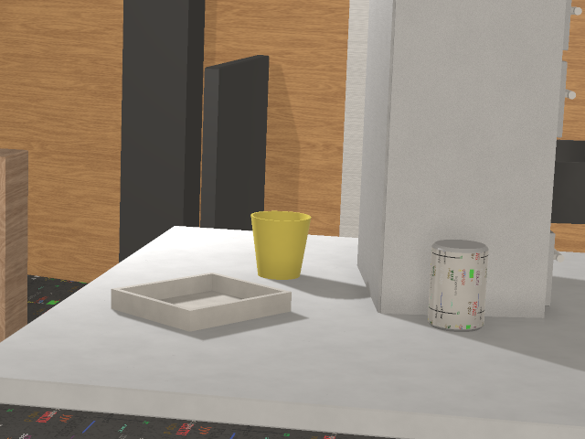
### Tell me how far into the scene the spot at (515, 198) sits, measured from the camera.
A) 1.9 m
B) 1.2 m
A)

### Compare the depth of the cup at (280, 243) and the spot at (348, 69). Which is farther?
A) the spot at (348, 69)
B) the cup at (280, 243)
A)

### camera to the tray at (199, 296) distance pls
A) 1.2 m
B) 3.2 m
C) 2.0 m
C)

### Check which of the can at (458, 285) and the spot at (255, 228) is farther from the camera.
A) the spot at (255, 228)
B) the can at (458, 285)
A)

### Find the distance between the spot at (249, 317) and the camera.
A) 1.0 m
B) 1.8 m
B)

